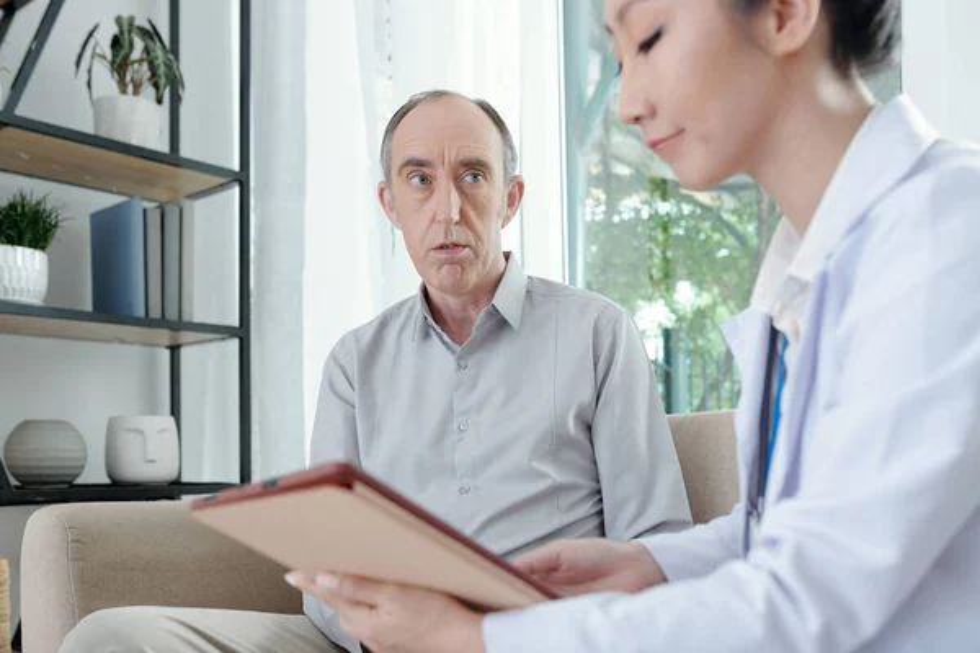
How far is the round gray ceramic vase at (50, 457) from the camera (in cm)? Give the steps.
Edge pixels: (3, 453), (87, 453)
Real size ≈ 18.7 cm
Size in pixels = 87 − 3 = 84 px
Focal length ≈ 1110 px
Depth = focal length × real size / size in pixels = 1110 × 18.7 / 84 = 247.1 cm
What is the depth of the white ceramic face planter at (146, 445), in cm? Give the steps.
Edge pixels: (104, 450), (179, 450)
Real size ≈ 17.5 cm
Size in pixels = 179 − 104 = 75 px
Depth = focal length × real size / size in pixels = 1110 × 17.5 / 75 = 259.0 cm
